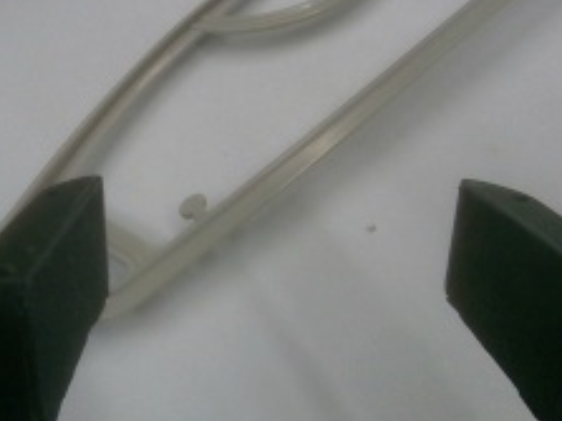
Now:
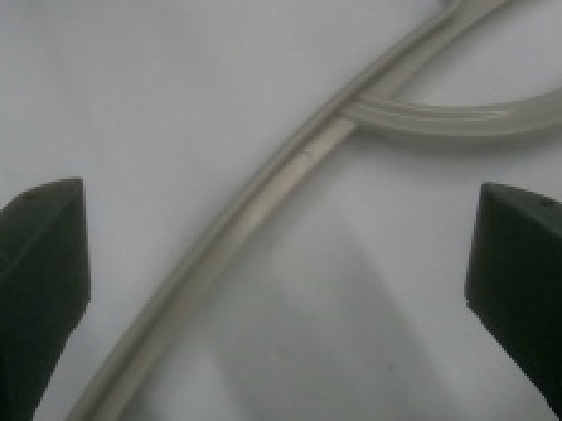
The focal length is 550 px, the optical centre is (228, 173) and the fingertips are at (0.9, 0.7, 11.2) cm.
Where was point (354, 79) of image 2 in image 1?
[197, 7]
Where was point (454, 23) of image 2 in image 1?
out of view
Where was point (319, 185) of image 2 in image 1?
[184, 71]
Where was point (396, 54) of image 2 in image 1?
out of view
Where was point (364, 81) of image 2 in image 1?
[203, 8]
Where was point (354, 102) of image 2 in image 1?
[198, 20]
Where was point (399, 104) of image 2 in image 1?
[229, 18]
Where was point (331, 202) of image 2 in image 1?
[193, 80]
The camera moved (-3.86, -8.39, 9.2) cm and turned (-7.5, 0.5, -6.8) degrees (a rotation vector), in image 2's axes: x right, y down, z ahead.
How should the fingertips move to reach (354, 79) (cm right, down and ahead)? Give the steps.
Match in image 1: (197, 7)
Lens distortion: small
Corrected for the turn = (197, 7) rotated by (7.5, -0.5, 6.8) degrees = (216, -78)
Disparity in y = -78 - 79 = -157 px
Pixels from centre = -78 - 173 = -251 px
Depth = (focal length * move down - pixels from centre * move ahead) / disparity = (550 * (-8.39) - (-251) * 9.2) / (-157) = (-4614.5 - (-2309.2)) / (-157) = -2305.3 / (-157) = 14.7 cm
Right of the camera = (x - centre x) * depth / focal length = (354 - 228) * 14.7 / 550 = 3.4 cm
Down from the camera = (y - centre y) * depth / focal length = (79 - 173) * 14.7 / 550 = -2.5 cm
Offset = (right, down, depth) - fingertips = (3.4, -2.5, 14.7) - (0.9, 0.7, 11.2) = (2.5, -3.2, 3.5) cm
Between the fingers? no
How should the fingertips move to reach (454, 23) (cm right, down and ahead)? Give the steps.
Match in image 1: out of view, so can't triangulate
Depth ≈ 15.7 cm
Right of the camera = (x - centre x) * depth / focal length = (454 - 228) * 15.7 / 550 = 6.5 cm
Down from the camera = (y - centre y) * depth / focal length = (23 - 173) * 15.7 / 550 = -4.3 cm
Offset = (right, down, depth) - fingertips = (6.5, -4.3, 15.7) - (0.9, 0.7, 11.2) = (5.6, -5.0, 4.5) cm
Between the fingers? no
